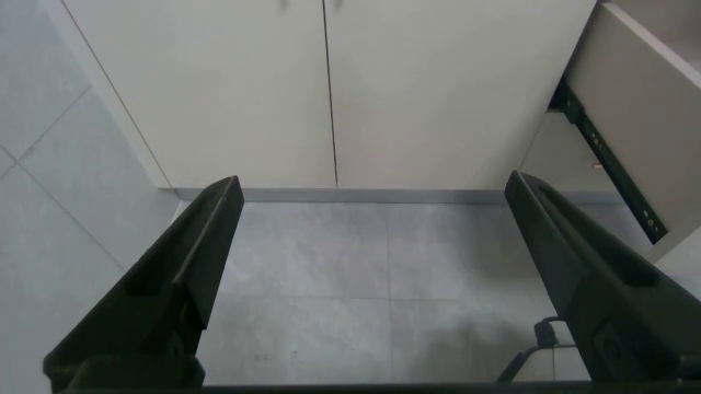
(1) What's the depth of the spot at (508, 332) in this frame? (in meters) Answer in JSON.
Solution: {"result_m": 0.753}
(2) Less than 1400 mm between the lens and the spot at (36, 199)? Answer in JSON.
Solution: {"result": true}
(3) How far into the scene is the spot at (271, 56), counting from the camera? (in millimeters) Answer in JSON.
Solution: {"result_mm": 617}
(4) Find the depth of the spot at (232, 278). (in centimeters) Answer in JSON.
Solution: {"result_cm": 85.2}
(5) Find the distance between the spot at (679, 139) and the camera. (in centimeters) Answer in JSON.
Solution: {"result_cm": 43.3}
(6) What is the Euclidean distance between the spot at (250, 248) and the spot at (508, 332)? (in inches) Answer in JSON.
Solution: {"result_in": 25.0}
